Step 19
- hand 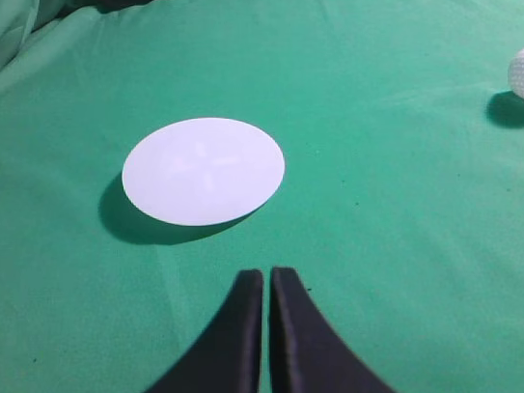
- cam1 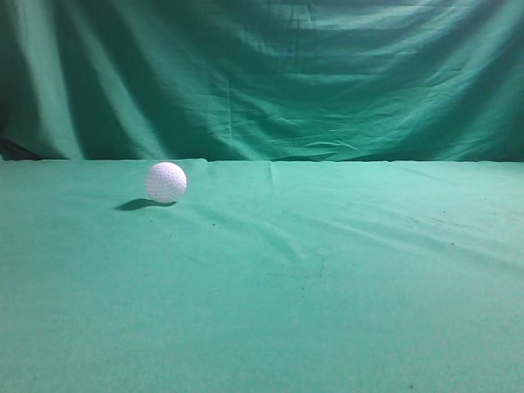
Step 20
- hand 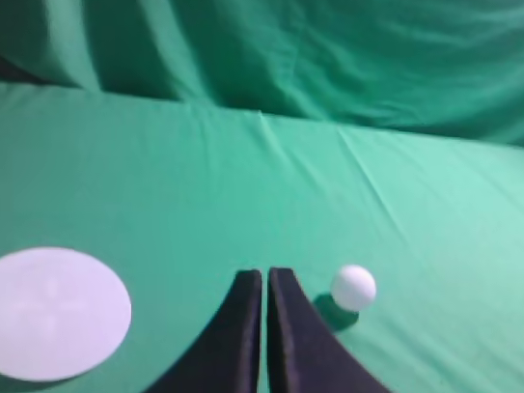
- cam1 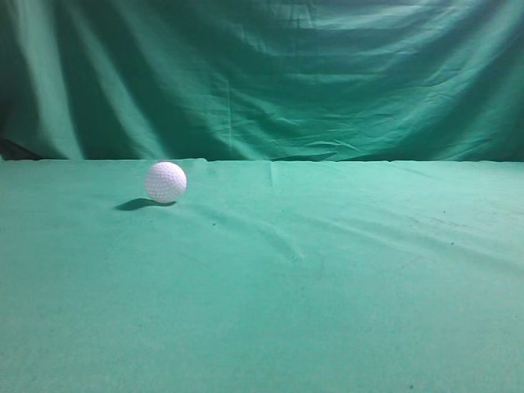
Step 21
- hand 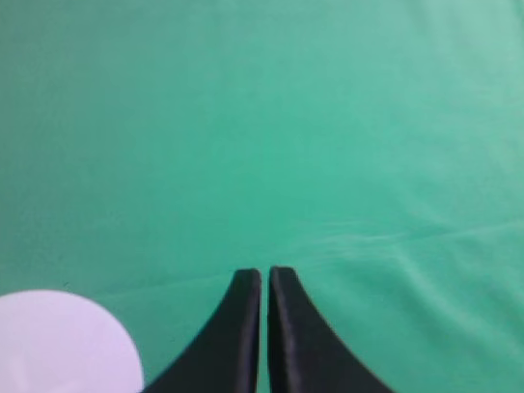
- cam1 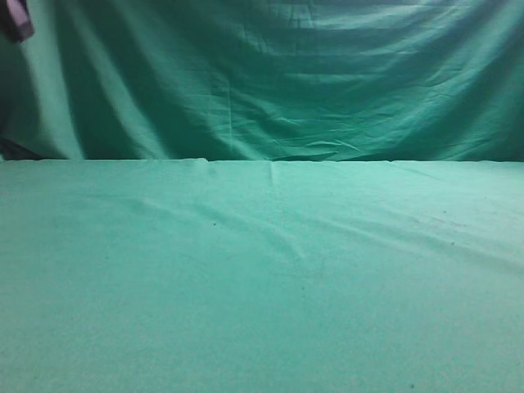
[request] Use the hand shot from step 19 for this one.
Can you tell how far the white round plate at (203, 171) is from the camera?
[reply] Looks like 34.3 centimetres.
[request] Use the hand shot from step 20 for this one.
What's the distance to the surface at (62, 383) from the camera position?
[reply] 32.0 centimetres or so.
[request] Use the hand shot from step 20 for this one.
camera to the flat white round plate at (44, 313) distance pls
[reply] Maybe 35.2 centimetres.
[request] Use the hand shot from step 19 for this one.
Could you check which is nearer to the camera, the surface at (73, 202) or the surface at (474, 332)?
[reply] The surface at (474, 332) is nearer the lens.
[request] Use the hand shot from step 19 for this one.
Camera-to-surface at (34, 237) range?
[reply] Approximately 32.7 centimetres.
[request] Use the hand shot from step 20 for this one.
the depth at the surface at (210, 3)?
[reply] Looks like 65.9 centimetres.
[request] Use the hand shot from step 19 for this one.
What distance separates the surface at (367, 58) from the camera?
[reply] Estimated at 43.6 centimetres.
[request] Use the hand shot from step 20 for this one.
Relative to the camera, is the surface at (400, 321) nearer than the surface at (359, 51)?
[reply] yes
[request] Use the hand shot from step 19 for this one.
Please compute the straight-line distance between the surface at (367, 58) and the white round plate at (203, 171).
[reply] It comes to 20.0 centimetres.
